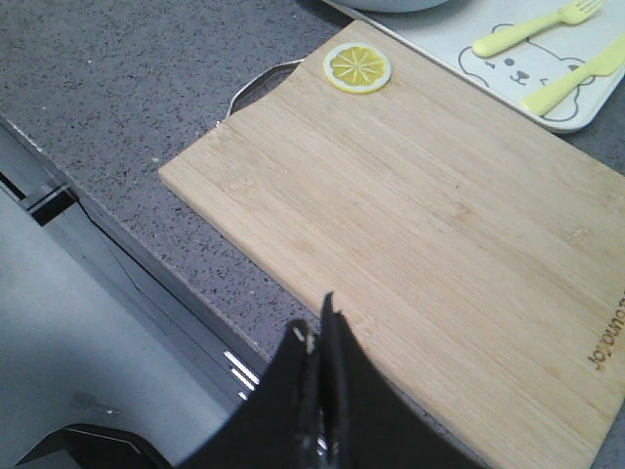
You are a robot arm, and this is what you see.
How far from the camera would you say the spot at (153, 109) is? Close to 40.2 centimetres.
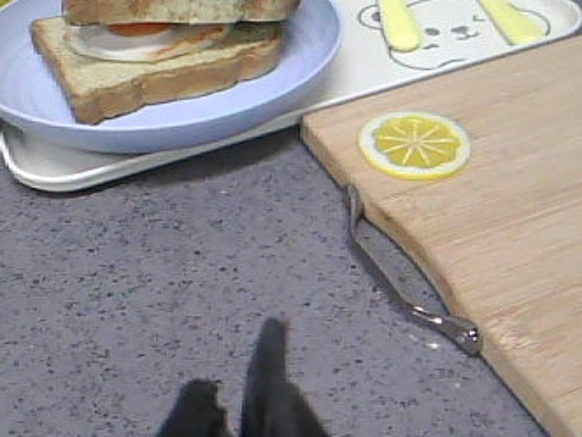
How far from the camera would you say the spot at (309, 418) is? Close to 10.7 centimetres.
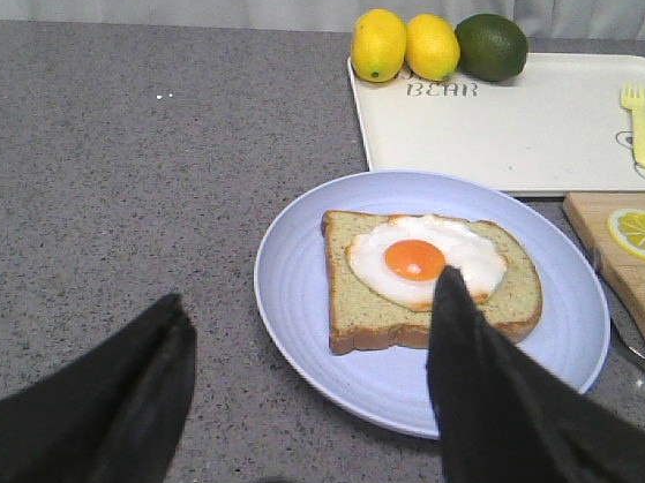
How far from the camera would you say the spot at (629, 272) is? Close to 40.4 centimetres.
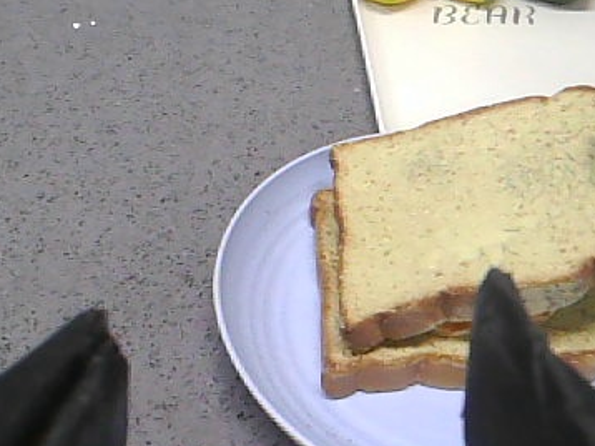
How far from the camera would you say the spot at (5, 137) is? Close to 48.8 centimetres.
